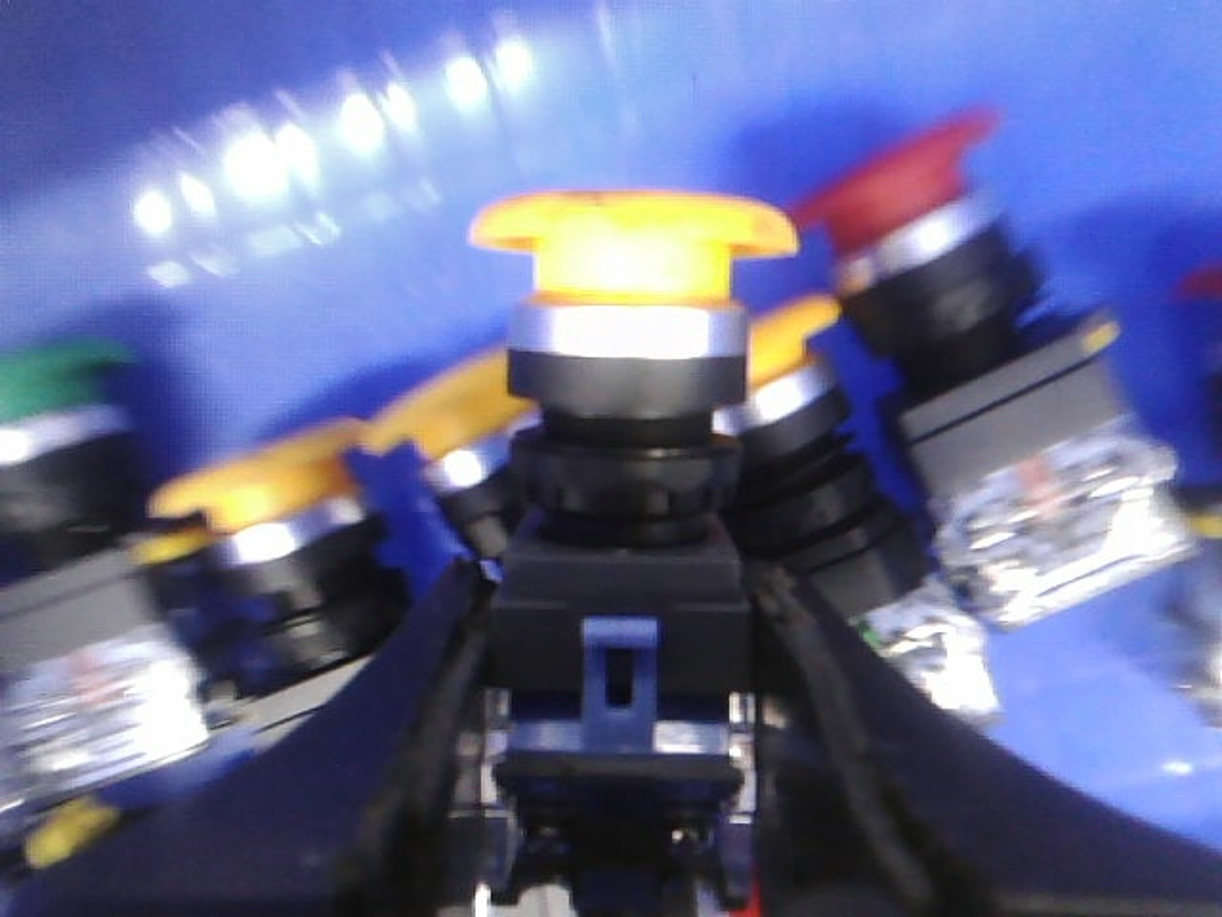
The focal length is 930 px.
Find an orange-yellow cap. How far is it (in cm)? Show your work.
Location: (608, 247)
Opposite edges: (474, 243), (794, 251)
Size in pixels = sqrt((794 - 474)^2 + (251 - 243)^2) = 320 px
Actual size ≈ 4.1 cm
Depth = focal length * actual size / size in pixels = 930 * 4.1 / 320 = 11.9 cm
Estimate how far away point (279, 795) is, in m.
0.070
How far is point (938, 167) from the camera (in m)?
0.146
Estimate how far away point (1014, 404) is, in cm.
14.8
